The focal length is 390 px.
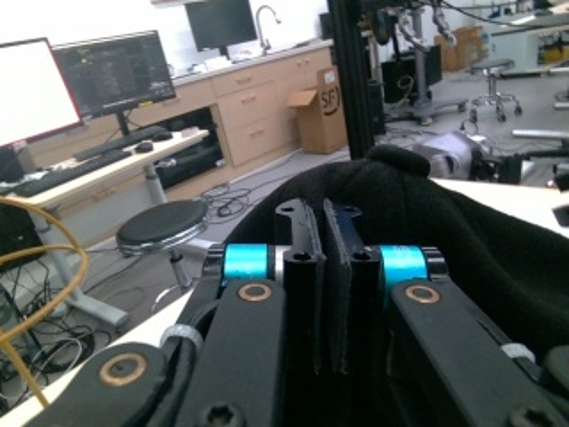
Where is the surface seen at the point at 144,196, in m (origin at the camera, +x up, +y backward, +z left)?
(0.089, -2.005, 0.733)

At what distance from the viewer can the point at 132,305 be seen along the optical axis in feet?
5.714

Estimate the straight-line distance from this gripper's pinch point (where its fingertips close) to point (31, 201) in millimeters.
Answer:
1434

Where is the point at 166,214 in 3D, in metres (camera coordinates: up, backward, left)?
(-0.003, -1.321, 0.408)

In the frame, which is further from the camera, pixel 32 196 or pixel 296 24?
pixel 296 24

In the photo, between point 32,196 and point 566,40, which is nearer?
point 32,196

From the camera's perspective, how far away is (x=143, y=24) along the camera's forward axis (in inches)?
115.45

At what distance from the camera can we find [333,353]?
85 mm

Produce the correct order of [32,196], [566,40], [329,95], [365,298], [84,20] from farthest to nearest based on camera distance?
[566,40] → [329,95] → [84,20] → [32,196] → [365,298]

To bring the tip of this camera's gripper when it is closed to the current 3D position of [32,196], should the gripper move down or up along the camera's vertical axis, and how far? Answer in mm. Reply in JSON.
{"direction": "up", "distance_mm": 66}

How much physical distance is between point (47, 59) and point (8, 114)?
0.275 meters

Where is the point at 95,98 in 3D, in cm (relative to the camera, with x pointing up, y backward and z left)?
(52.6, -173.5, 86.8)

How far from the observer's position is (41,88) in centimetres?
151.3

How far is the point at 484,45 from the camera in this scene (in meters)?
4.647

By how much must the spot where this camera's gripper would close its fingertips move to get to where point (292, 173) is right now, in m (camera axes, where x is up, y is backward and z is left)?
(0.320, -2.903, -0.053)

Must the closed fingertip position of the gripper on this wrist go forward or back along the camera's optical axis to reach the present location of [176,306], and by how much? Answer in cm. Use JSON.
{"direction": "forward", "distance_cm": 44.2}

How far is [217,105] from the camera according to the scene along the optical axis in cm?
294.7

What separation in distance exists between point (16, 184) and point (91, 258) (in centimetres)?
90.9

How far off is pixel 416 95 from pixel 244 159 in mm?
1990

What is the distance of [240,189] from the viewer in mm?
2890

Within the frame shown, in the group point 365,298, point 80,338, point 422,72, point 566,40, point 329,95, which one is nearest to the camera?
point 365,298

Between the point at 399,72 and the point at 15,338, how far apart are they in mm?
3861

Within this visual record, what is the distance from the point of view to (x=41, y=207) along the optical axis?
1.242 metres

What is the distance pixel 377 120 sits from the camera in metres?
3.477

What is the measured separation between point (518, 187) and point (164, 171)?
7.801ft

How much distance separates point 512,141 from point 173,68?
2.642 metres

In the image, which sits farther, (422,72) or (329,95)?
(422,72)
